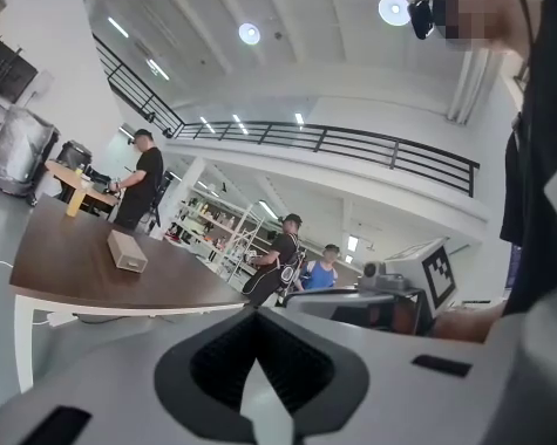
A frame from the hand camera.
Input: Taking depth into account, what's the distance between the spot at pixel (136, 96) and the spot at pixel (314, 109)? No need to be exact.
Output: 5.4 m.
Input: Taking depth into account, what's the distance between the spot at pixel (243, 95) and the spot at pixel (237, 54)? No need to be exact.
Output: 1.3 m.
Input: Taking depth into account, what's the distance between the spot at pixel (351, 70) and the spot at pixel (396, 312)? No need to be exact.
Output: 5.1 m.
Input: Need the farther of the spot at pixel (243, 95) and the spot at pixel (351, 70) from the camera.
Output: The spot at pixel (243, 95).
Input: Which is closer to the camera if you compare the spot at pixel (396, 312) and the spot at pixel (314, 109)?
Output: The spot at pixel (396, 312).
Input: Give the depth of the spot at pixel (375, 81) relative to the camera. No need to be exact.
Output: 3.1 m.
